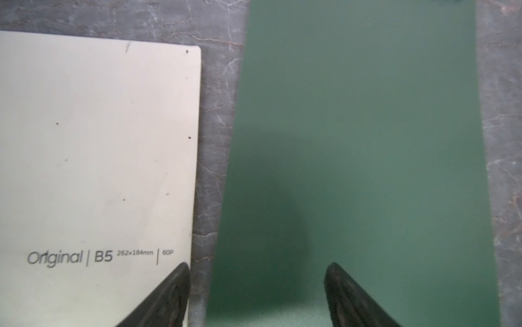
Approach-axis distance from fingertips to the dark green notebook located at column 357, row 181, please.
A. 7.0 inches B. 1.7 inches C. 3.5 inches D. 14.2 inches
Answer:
B
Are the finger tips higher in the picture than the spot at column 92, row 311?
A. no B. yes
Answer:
B
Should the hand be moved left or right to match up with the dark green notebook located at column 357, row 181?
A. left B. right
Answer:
B
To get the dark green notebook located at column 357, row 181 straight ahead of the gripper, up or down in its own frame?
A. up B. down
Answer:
A
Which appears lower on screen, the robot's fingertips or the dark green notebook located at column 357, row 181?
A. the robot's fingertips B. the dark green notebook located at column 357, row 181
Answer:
A
